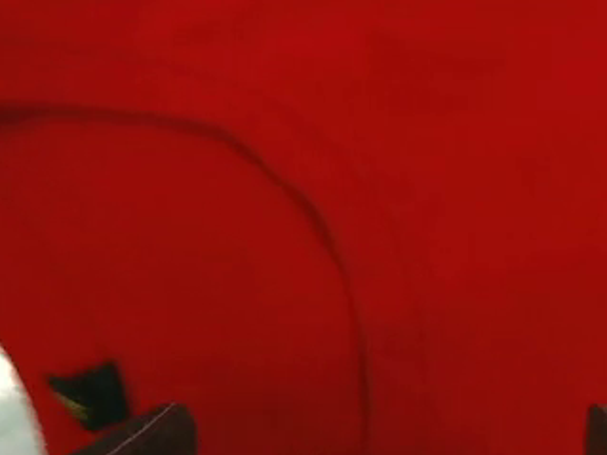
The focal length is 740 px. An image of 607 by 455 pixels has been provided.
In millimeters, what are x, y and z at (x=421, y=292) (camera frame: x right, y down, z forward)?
(34, 18, 210)

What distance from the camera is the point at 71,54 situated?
0.21 metres

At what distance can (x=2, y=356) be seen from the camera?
0.647ft

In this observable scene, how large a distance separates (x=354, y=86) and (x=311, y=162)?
2.6cm

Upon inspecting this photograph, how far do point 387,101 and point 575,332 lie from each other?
3.48 inches

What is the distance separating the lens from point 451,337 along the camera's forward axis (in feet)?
0.68

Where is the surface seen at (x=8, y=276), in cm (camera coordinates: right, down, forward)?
(-7.3, 1.3, 20.0)

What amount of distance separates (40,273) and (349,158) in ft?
0.28

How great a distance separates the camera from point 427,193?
0.708 feet

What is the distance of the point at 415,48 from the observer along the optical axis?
0.733 ft

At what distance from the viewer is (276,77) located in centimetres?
21.7

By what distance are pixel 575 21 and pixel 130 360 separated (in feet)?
0.55

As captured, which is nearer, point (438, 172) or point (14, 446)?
point (14, 446)

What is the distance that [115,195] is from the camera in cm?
20.7

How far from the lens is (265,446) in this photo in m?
0.20

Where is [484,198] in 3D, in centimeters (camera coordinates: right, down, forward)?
(5.4, -0.9, 21.7)

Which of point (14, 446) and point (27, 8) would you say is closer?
point (14, 446)

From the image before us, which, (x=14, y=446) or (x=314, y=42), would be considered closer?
(x=14, y=446)

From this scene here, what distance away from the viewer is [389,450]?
0.20m

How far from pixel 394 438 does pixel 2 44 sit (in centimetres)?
14.6

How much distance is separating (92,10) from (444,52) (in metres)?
0.10
